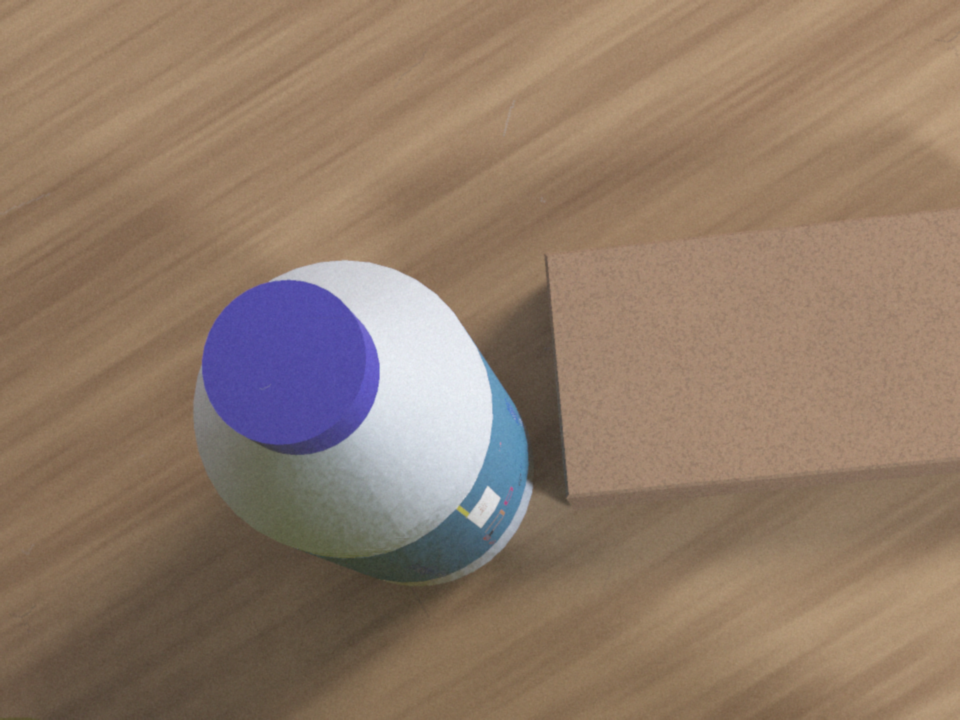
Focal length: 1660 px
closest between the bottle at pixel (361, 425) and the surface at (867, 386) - The bottle at pixel (361, 425).
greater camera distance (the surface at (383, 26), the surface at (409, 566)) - The surface at (383, 26).
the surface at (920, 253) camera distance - 40 cm.
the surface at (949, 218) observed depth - 40 cm.
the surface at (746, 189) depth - 44 cm.
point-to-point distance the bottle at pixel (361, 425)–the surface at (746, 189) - 17 cm.
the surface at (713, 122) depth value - 44 cm.
